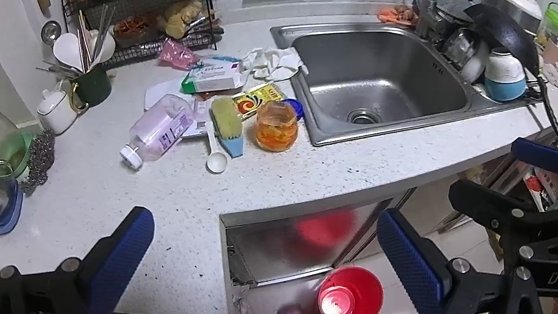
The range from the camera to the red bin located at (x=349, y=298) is 77.3 cm.
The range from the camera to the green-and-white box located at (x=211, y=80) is 44.9 cm.
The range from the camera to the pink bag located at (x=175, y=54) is 53.1 cm.
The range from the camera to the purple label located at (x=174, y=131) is 38.3 cm.
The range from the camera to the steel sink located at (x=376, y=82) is 73.7 cm.
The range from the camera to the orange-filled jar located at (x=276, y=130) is 34.9 cm.
